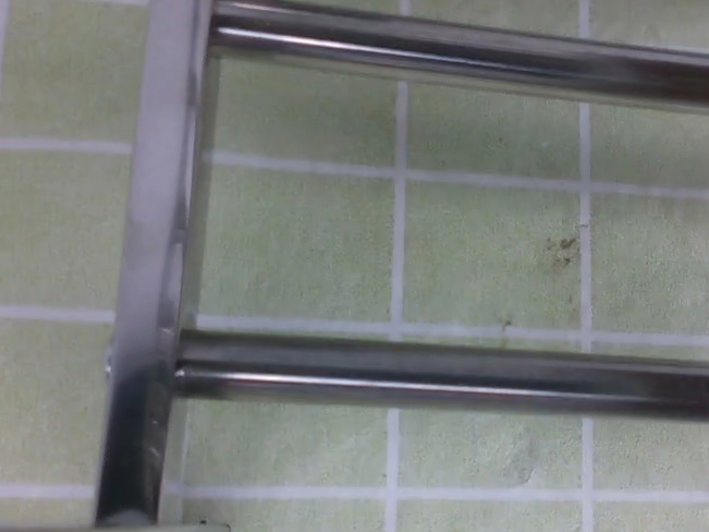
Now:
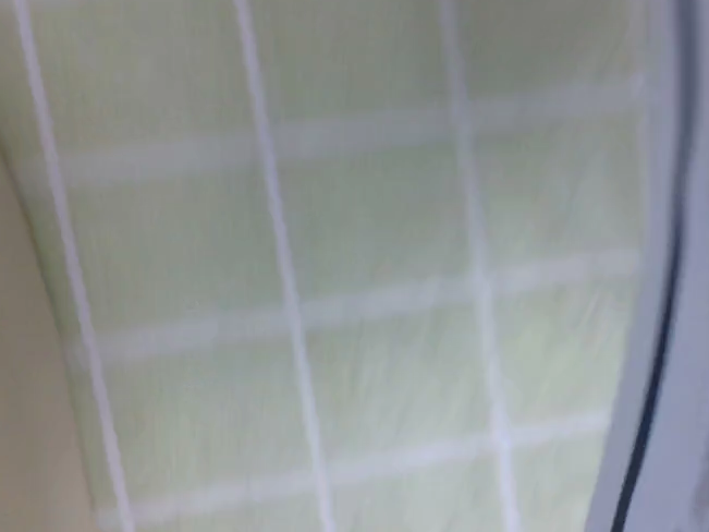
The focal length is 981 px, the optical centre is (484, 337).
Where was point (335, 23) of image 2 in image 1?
out of view
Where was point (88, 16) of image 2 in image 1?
out of view
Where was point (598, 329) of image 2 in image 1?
out of view
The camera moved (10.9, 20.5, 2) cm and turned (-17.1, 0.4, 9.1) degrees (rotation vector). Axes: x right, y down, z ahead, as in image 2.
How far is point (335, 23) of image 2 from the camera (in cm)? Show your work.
Match in image 1: out of view, so can't triangulate
Estimated depth ≈ 23.4 cm
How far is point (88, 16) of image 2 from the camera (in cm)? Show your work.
Match in image 1: out of view, so can't triangulate
Estimated depth ≈ 22.5 cm
